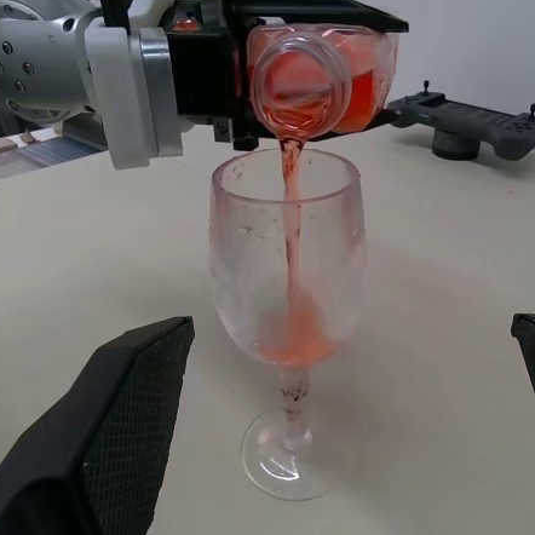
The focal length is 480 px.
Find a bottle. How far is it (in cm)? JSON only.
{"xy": [321, 78], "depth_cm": 17.9}
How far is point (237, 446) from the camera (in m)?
0.286
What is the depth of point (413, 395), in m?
0.314
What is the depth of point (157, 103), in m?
0.189
